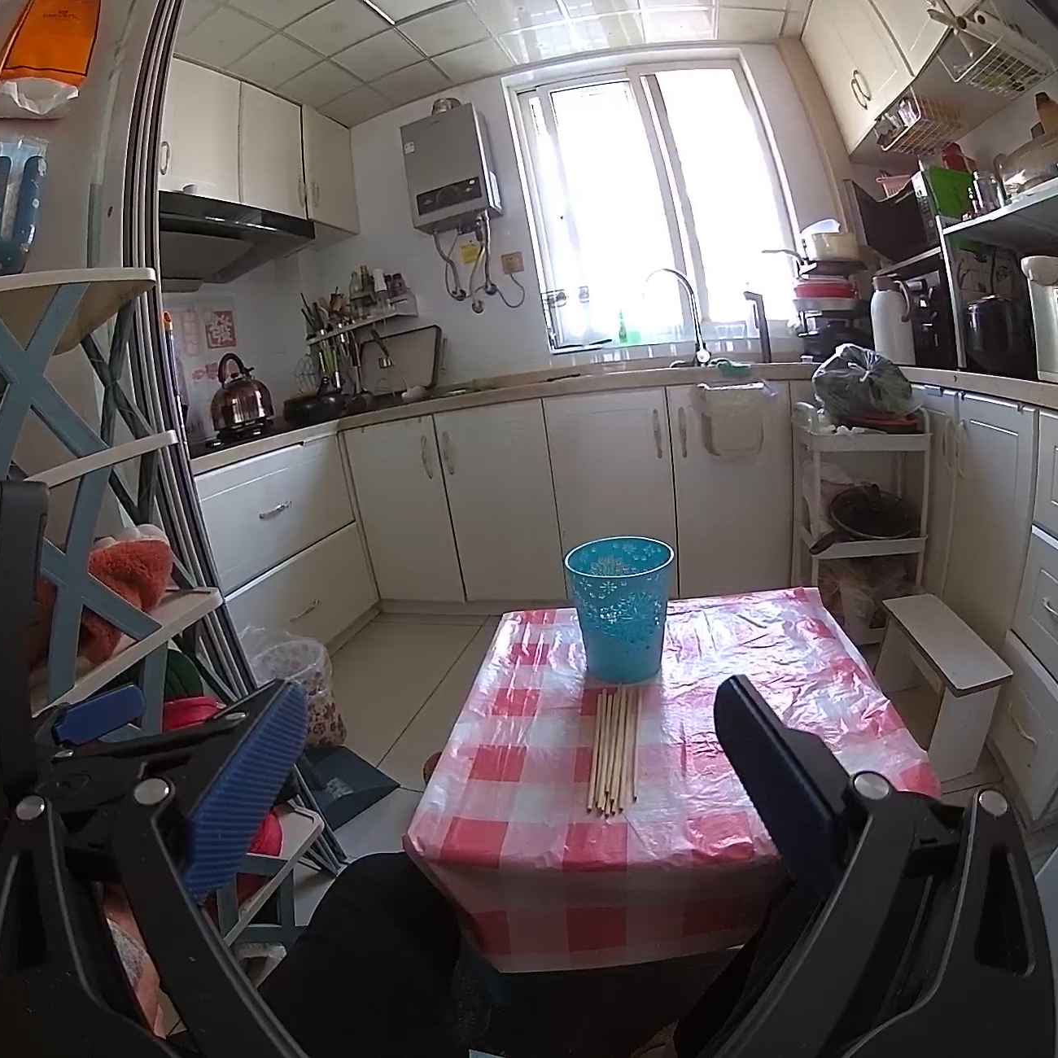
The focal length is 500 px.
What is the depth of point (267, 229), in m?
1.307
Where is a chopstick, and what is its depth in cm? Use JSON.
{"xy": [613, 780], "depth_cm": 44.8}
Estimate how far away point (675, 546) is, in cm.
148.9
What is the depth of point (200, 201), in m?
0.998
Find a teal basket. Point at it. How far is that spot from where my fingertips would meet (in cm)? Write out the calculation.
Where the fingertips would meet: at (515, 683), depth ~ 12.9 cm
Teal basket: at (617, 618), depth ~ 57.4 cm
Ahead = object depth - fingertip depth = 57.4 - 12.9 = 44.5 cm
Right of the fingertips ~ 12.3 cm
Down from the fingertips ~ 5.0 cm
Total distance = sqrt(ahead**2 + right**2 + down**2) = sqrt(44.5**2 + 12.3**2 + 5.0**2) = 46.4 cm
